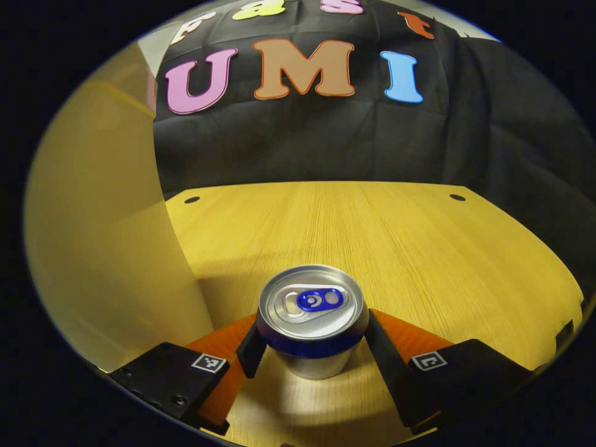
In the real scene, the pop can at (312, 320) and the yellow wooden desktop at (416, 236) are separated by 29.4 cm, point to point.
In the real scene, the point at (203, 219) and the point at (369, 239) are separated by 35.3 cm, point to point.
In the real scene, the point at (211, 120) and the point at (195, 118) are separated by 6.5 cm, point to point.
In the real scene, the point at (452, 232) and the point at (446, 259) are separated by 11.0 cm, point to point.
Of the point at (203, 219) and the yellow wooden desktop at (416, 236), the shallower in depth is the yellow wooden desktop at (416, 236).
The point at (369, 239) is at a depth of 30.6 cm.
